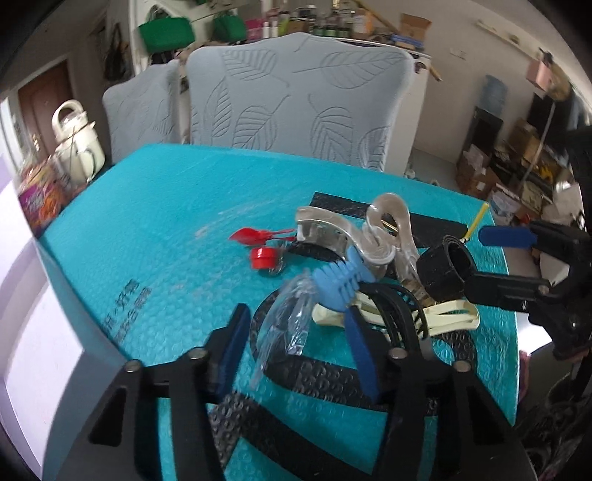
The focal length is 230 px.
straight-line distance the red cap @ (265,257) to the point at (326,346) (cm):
7.4
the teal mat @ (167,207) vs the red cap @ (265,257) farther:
teal mat
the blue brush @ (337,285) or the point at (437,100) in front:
blue brush @ (337,285)
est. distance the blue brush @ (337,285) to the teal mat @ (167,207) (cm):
20.6
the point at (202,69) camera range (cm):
32.8
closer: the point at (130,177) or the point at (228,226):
point at (228,226)
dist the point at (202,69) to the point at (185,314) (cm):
46.9
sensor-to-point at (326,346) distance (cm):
13.6
